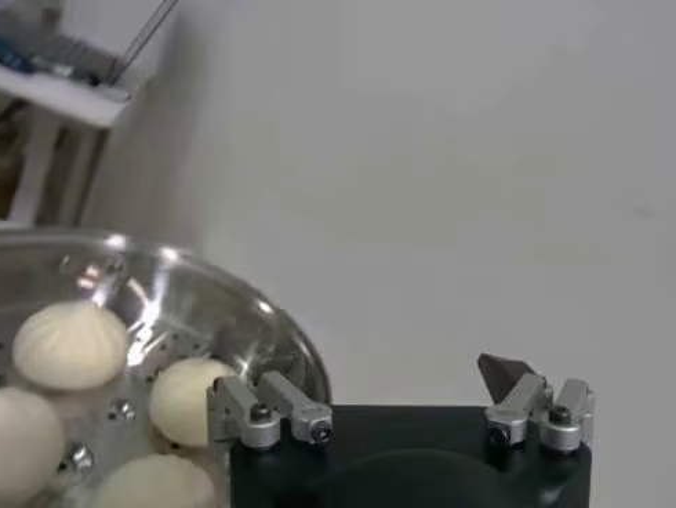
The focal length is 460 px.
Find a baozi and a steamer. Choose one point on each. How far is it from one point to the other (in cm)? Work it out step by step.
Baozi: pixel (71, 343), depth ≈ 34.3 cm
Steamer: pixel (204, 291), depth ≈ 46.2 cm
Gap across the image ≈ 6.5 cm
Depth gap = 46.2 - 34.3 = 11.9 cm
Straight-line distance = sqrt(gap across the image^2 + depth gap^2) = sqrt(6.5^2 + 11.9^2) = 13.6 cm
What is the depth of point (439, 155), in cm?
55.1
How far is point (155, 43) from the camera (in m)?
1.076
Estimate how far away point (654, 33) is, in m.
0.379
